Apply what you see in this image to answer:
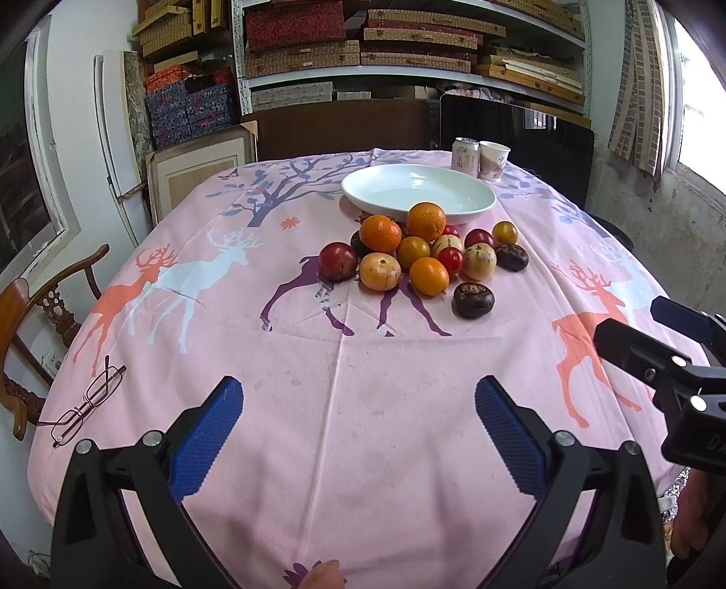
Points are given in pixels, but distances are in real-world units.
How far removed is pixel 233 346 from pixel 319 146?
4.014ft

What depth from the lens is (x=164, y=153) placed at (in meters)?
1.06

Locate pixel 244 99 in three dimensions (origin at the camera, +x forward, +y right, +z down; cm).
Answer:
(103.9, -56.5, -94.7)

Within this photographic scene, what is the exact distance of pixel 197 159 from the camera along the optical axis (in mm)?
1108

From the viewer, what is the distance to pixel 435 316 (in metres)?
0.26

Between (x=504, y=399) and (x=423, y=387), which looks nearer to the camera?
(x=504, y=399)

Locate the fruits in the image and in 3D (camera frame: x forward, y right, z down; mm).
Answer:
(423, 253), at (296, 64, -44)

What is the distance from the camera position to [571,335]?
22.6cm

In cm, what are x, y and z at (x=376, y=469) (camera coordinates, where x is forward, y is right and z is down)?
(15.4, 0.9, 11.0)

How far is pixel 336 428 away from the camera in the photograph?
0.18 metres

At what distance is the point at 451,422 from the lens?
0.577 feet

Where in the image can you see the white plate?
(483, 200)

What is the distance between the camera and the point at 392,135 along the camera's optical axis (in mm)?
1185

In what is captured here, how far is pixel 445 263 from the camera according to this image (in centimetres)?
28.1

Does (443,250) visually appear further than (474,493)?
Yes

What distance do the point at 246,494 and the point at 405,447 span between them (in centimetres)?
10.9

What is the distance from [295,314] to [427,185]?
1.271ft

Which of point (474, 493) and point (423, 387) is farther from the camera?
point (423, 387)

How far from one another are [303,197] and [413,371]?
1.264 ft
